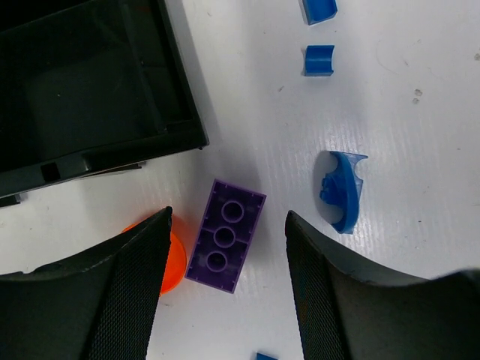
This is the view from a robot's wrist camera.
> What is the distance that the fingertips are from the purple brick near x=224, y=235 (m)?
Approximately 0.030 m.
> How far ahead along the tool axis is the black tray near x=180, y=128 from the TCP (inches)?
Approximately 1.3 in.
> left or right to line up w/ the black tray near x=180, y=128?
My answer: left.
